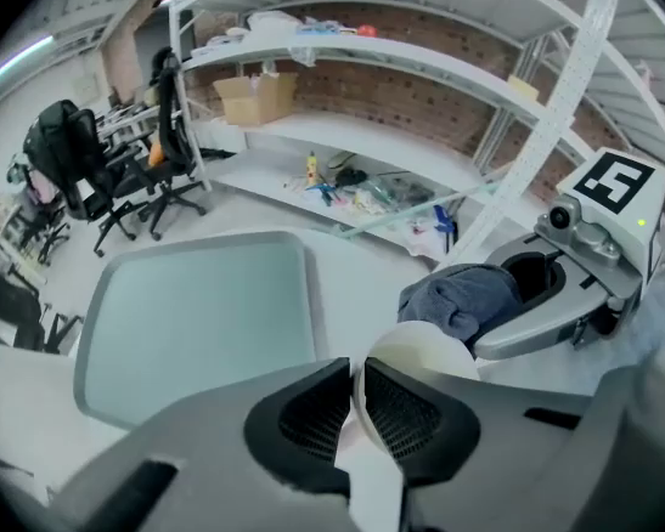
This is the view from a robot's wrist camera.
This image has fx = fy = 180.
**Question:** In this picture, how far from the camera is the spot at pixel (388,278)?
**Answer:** 0.237 meters

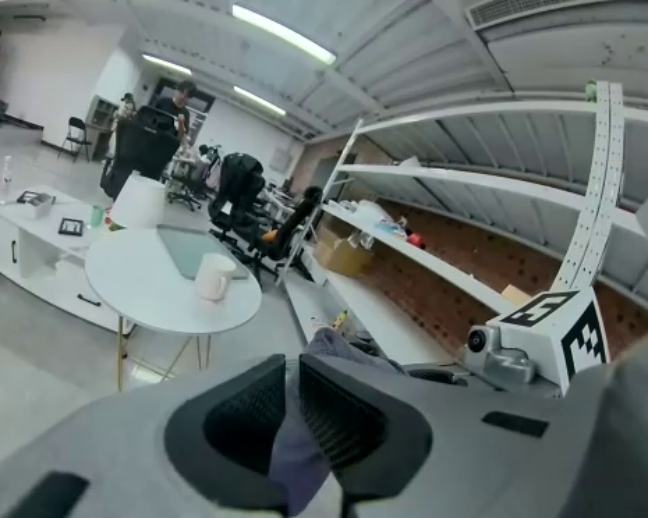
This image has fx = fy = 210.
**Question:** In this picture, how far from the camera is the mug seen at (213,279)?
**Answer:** 0.432 meters

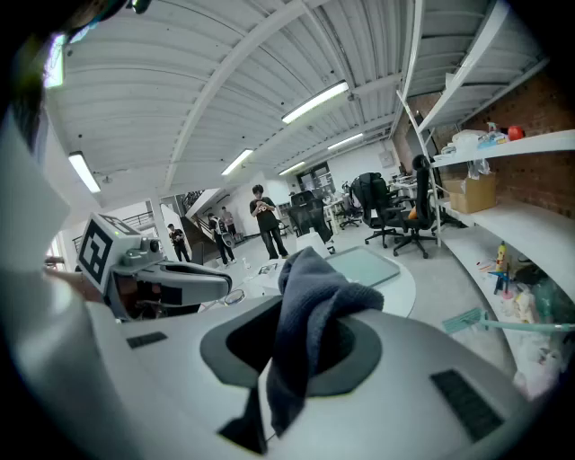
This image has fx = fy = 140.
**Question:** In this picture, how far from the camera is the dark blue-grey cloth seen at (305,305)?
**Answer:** 0.073 meters

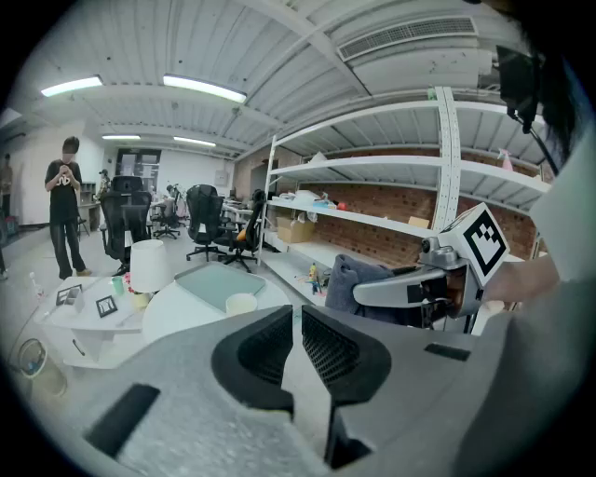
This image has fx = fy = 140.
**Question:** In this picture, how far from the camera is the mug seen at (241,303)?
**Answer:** 0.360 meters

